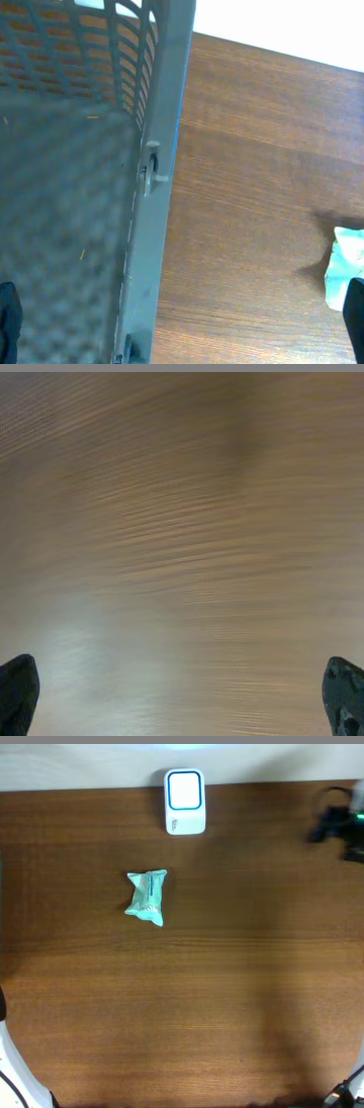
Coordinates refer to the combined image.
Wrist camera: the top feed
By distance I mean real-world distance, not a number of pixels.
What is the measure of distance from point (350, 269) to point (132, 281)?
1.227 ft

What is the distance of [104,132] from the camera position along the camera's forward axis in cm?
45.0

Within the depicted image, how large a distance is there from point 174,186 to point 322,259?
0.233 meters

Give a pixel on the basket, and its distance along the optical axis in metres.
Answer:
(163,151), 0.178 metres

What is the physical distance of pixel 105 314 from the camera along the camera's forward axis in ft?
1.372

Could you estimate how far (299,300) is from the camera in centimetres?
44.9

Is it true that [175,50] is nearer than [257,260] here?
Yes

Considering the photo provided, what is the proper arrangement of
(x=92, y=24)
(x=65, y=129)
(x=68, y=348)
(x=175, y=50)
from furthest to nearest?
(x=65, y=129) > (x=68, y=348) > (x=92, y=24) > (x=175, y=50)

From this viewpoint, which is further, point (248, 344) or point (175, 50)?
point (248, 344)

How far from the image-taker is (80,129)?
44.8cm

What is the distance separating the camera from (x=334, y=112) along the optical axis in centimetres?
50.1

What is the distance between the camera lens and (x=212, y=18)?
1.572 feet

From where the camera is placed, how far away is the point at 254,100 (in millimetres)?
496

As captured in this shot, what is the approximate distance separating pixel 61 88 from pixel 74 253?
214 millimetres

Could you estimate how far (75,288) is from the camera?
42.0cm

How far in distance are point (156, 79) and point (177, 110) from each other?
22 mm

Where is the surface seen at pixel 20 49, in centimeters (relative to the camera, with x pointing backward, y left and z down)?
(-34.0, 16.7, -13.8)

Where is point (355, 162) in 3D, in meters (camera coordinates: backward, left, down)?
(-0.489, -0.261, -0.030)
